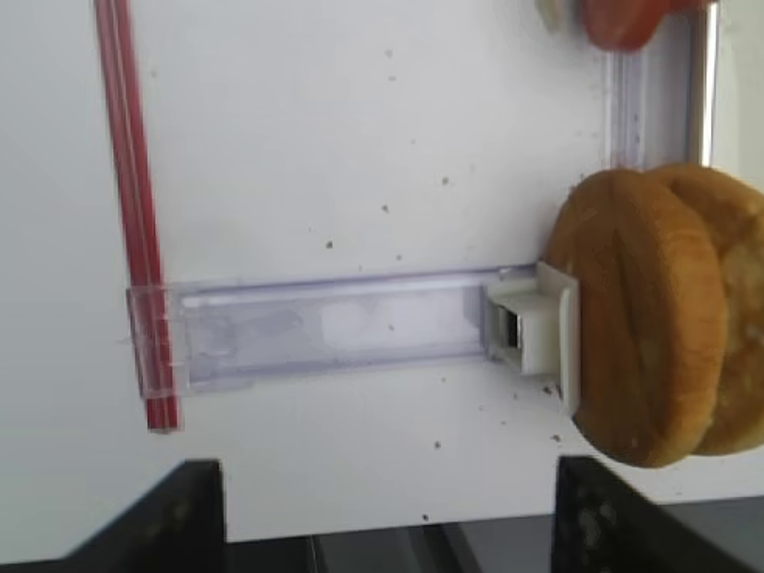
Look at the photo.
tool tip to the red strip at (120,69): 7.3 in
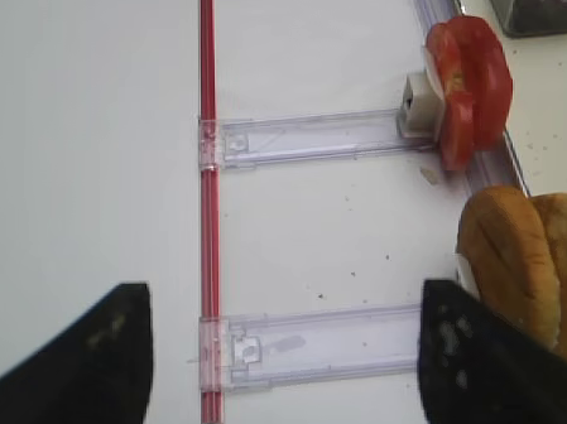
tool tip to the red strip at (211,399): 8.6 in
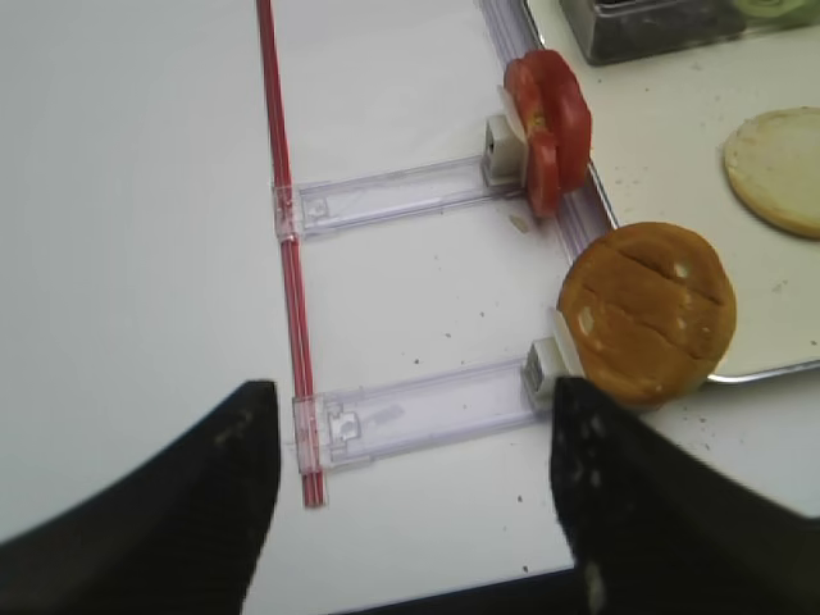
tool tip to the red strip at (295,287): 10.1 in
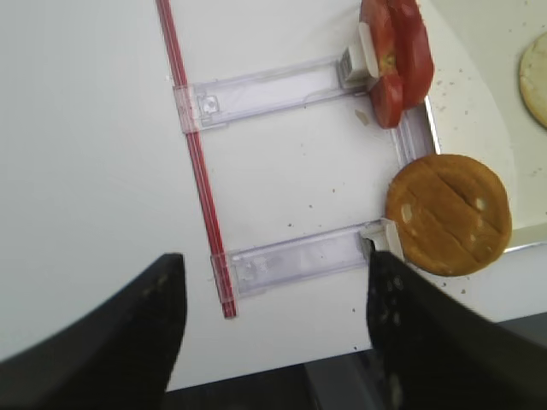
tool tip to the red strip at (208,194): 9.0 in
